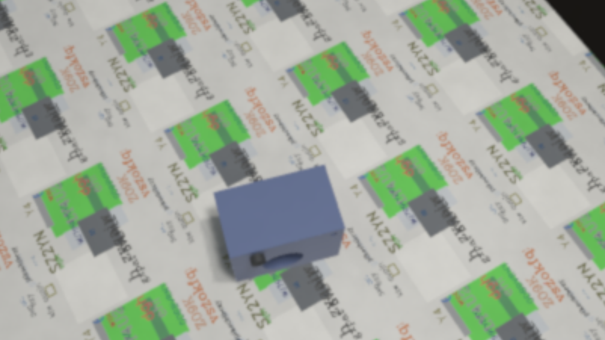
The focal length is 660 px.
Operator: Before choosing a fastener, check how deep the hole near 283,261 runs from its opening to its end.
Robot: around 1.0 cm
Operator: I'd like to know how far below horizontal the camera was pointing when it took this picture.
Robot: around 65°
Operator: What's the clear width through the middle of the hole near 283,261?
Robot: around 4.1 cm
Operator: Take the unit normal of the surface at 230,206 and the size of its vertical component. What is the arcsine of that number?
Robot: around 90°
